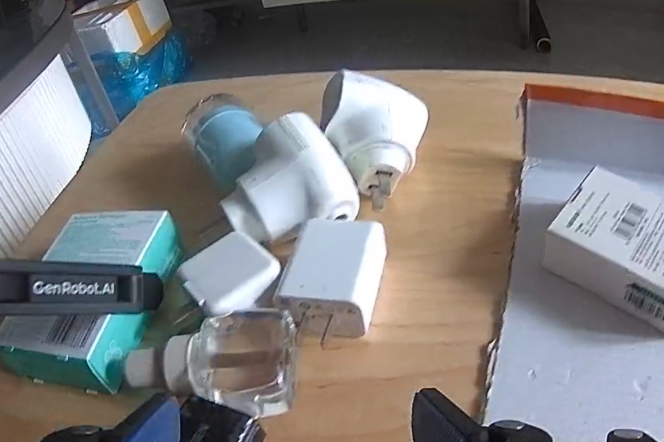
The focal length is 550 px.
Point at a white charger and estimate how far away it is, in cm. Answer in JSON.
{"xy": [329, 287], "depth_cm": 22.7}
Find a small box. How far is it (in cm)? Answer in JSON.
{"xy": [642, 251], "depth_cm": 19.8}
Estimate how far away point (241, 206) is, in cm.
26.4
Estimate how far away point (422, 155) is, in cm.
31.7
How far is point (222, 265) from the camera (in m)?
0.248
